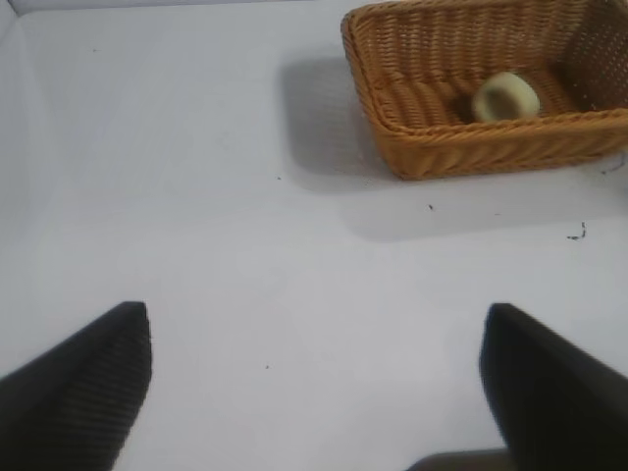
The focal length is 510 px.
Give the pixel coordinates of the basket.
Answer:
(462,153)

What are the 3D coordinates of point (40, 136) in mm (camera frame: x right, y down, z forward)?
(-258, -79, 472)

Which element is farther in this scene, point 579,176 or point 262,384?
point 579,176

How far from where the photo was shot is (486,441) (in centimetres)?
31.0

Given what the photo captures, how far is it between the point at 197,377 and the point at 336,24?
0.420 meters

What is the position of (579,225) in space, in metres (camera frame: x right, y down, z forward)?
(0.208, 0.002, 0.410)

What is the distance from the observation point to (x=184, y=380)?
1.097 feet

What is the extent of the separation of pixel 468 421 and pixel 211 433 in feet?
0.522

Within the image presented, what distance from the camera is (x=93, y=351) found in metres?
0.095

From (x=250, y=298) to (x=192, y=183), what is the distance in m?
0.127

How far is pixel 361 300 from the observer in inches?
14.44

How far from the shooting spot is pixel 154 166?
1.473ft

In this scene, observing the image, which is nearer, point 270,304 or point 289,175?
point 270,304

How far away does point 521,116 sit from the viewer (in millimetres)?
426

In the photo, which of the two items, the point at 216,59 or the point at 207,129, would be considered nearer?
the point at 207,129

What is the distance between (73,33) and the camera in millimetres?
567

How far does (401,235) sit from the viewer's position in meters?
0.401

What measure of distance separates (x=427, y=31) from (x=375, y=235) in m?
0.214
